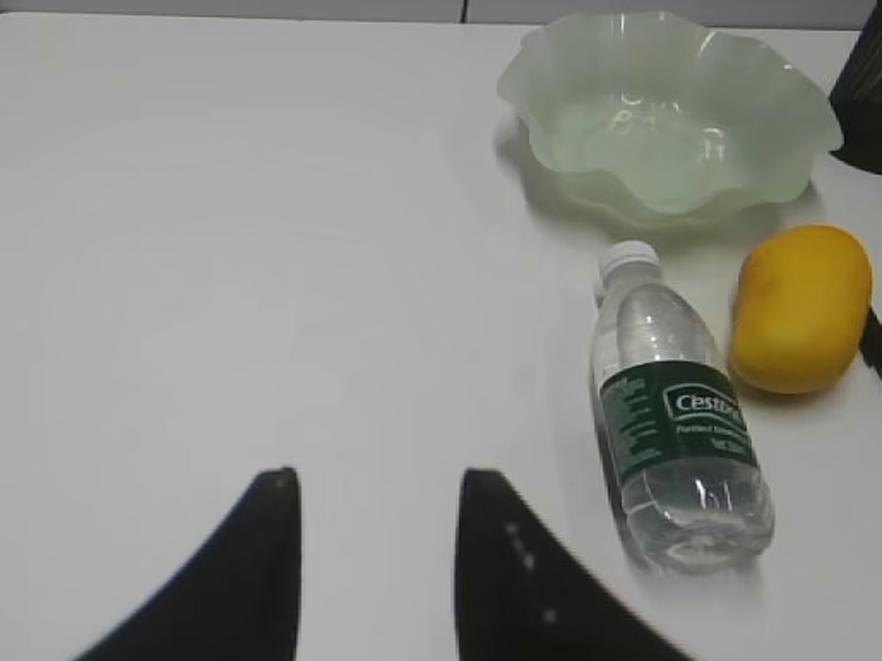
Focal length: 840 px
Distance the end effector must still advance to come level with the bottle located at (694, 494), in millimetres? The bottle located at (694, 494) is 203 mm ahead.
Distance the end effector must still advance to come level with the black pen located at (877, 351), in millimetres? The black pen located at (877, 351) is 326 mm ahead.
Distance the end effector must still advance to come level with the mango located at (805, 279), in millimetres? The mango located at (805, 279) is 315 mm ahead.
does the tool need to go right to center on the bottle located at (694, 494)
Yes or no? yes
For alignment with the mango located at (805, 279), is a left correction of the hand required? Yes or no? no
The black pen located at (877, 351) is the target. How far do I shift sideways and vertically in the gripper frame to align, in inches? Aligning the claw with the black pen located at (877, 351) in gripper coordinates takes 11.0 in to the right and 4.5 in down.
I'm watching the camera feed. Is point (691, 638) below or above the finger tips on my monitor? In the image, point (691, 638) is below the finger tips.
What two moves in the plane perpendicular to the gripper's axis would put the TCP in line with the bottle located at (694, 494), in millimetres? In the end effector's frame, pointing the fingers straight at the bottle located at (694, 494) calls for a shift of 136 mm to the right and 124 mm down.
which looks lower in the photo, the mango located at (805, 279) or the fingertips The fingertips are lower in the photo.
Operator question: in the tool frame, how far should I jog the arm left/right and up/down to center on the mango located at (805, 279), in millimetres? The alignment correction needed for the mango located at (805, 279) in the gripper's frame is 225 mm to the right and 69 mm down.
